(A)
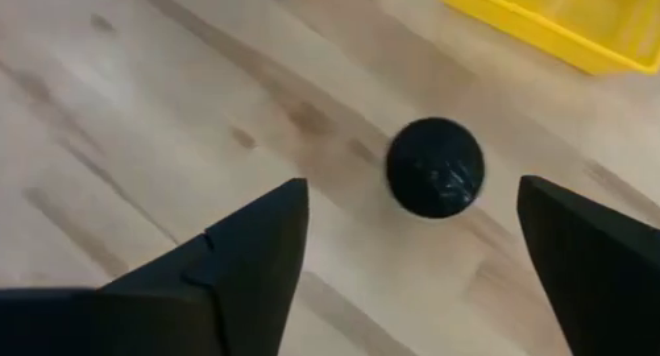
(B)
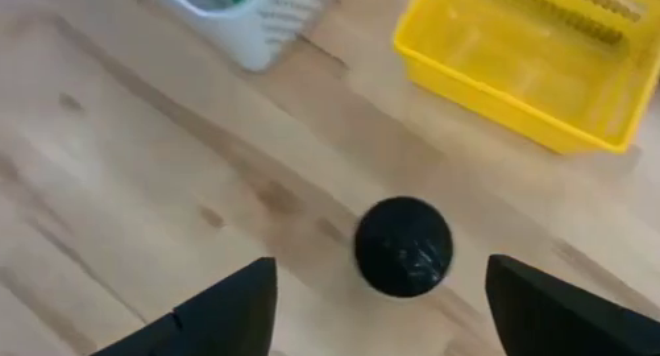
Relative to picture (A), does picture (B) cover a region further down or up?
up
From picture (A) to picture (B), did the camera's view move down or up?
up
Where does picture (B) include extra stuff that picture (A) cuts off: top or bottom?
top
